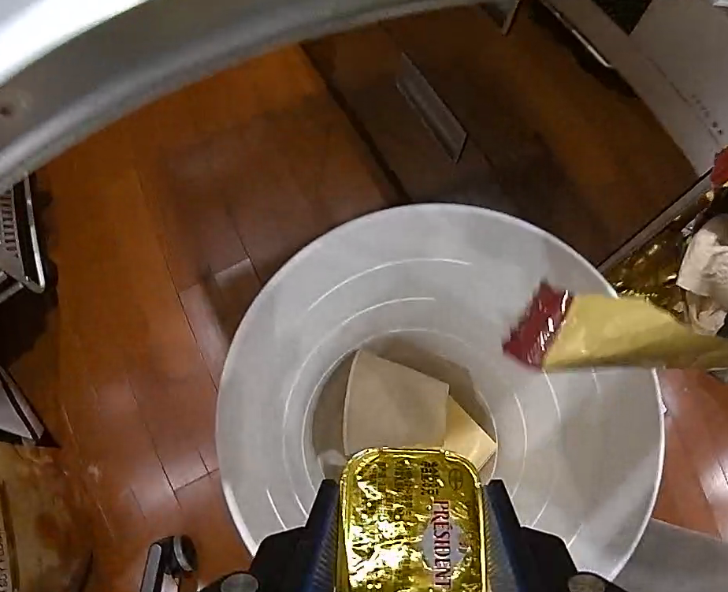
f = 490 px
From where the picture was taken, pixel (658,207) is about 12 inches away.
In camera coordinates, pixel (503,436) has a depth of 17 inches.
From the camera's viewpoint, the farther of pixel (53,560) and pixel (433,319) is pixel (53,560).
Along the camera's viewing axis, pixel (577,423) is 14 inches out.
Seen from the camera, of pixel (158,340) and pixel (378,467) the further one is pixel (158,340).
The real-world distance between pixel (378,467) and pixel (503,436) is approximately 14 inches.
